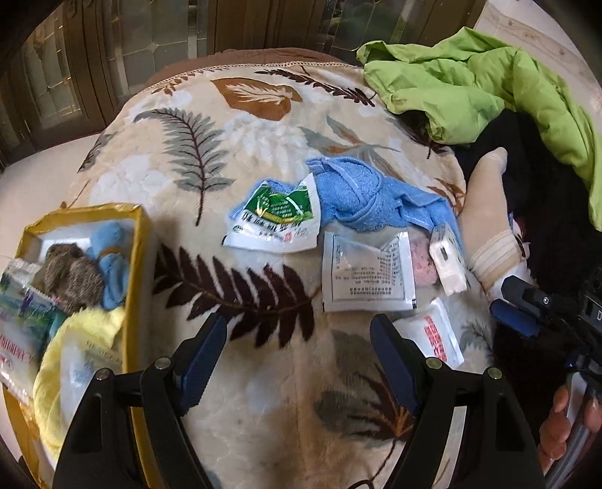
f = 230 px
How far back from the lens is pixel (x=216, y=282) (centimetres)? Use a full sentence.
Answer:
The camera sees pixel (x=216, y=282) at a depth of 17 centimetres.
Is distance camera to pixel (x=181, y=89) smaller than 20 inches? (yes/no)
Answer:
Yes.
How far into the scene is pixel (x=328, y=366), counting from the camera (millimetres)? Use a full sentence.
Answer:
Seen from the camera, pixel (x=328, y=366) lies at a depth of 157 millimetres.
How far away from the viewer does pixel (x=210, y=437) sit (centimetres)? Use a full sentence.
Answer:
The estimated depth of pixel (x=210, y=437) from the camera is 12 centimetres.
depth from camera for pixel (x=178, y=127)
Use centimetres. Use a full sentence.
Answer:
Pixel (x=178, y=127) is at a depth of 23 centimetres.
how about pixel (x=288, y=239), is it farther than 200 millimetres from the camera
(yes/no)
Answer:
No.
